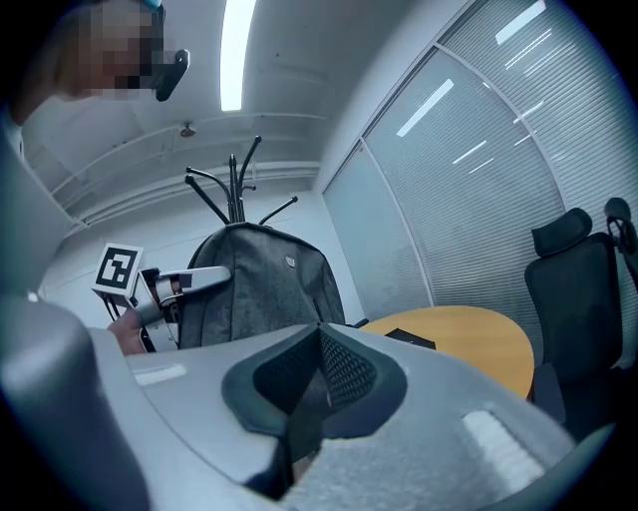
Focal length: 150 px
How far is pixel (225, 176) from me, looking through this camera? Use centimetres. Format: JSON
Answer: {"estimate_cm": 166.3}
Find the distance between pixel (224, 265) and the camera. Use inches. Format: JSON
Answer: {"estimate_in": 8.5}
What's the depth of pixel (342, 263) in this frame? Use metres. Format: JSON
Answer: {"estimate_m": 2.083}
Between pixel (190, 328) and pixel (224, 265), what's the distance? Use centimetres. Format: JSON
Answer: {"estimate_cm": 10.4}
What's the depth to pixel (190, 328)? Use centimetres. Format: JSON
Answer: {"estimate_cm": 14.4}
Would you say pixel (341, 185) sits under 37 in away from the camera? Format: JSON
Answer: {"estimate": false}
